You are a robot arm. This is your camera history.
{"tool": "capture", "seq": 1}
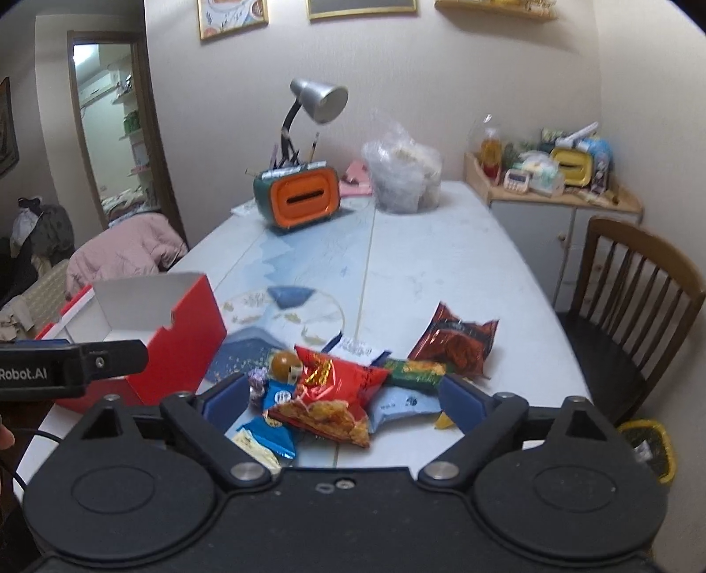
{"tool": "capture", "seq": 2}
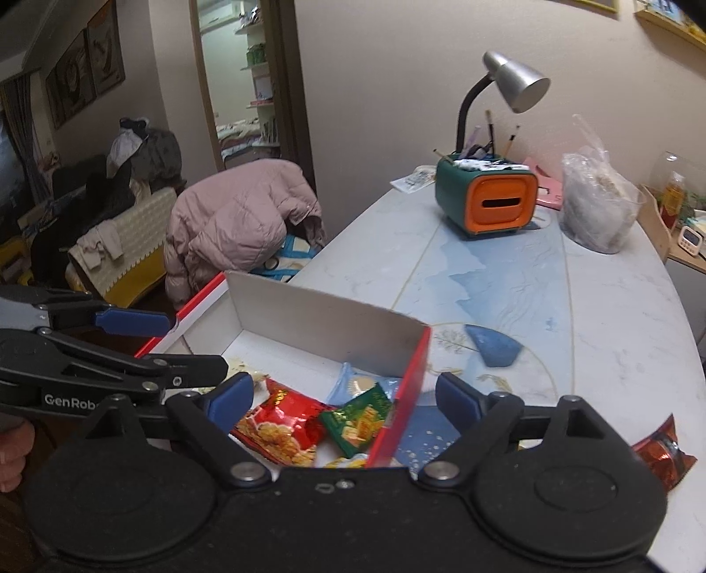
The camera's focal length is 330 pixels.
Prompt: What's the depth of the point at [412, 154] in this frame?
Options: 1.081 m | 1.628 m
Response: 1.081 m

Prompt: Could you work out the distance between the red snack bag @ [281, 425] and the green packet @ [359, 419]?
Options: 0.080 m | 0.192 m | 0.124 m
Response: 0.080 m

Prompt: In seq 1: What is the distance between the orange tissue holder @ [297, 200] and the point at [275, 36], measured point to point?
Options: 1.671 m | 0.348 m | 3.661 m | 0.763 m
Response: 0.763 m

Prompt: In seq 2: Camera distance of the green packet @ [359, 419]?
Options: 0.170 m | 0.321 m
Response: 0.321 m

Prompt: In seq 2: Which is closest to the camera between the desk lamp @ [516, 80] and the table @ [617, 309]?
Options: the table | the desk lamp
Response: the table

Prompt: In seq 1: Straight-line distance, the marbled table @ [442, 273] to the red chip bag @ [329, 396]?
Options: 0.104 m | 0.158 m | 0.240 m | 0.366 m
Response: 0.366 m

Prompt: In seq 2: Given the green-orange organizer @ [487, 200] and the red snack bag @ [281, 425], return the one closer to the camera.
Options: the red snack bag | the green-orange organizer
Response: the red snack bag

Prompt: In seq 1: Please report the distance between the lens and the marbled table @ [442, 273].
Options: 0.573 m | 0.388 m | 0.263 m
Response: 0.573 m

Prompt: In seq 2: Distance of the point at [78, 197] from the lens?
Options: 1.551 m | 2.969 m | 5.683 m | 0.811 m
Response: 1.551 m

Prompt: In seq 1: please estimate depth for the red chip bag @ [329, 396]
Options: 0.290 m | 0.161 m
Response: 0.290 m

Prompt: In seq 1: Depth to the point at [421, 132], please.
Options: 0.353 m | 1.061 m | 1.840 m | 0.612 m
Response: 1.061 m

